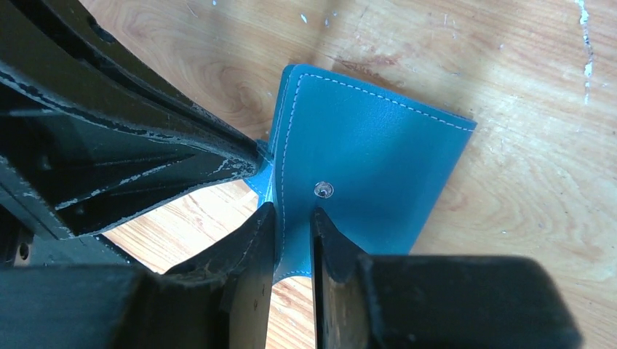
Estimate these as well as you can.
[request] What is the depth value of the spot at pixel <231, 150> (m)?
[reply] 0.130 m
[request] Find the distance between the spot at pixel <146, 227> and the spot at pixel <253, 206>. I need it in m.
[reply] 0.103 m
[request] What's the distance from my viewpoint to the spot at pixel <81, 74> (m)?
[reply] 0.084 m
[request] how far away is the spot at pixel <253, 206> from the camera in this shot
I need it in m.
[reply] 0.181 m
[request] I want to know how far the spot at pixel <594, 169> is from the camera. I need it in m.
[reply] 0.110 m
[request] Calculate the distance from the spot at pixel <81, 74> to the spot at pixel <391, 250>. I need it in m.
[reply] 0.131 m
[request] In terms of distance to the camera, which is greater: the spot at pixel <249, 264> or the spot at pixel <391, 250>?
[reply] the spot at pixel <391, 250>
